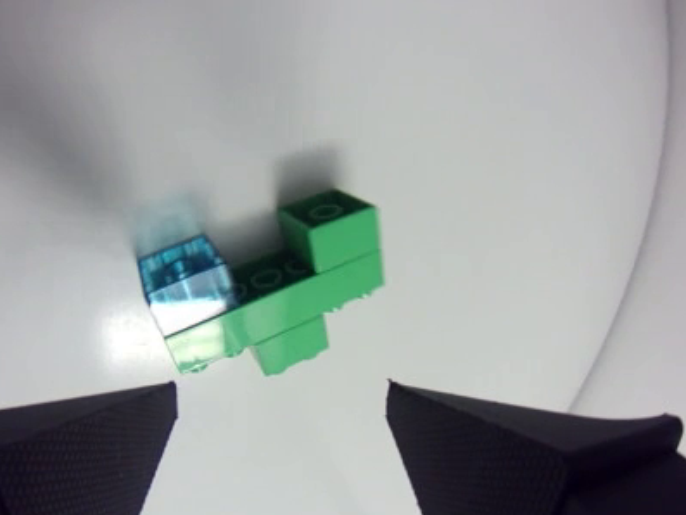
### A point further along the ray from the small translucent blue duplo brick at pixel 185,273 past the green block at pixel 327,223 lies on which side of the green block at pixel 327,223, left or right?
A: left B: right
B

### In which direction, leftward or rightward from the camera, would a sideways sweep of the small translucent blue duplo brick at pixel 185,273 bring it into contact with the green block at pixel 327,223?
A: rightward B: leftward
A

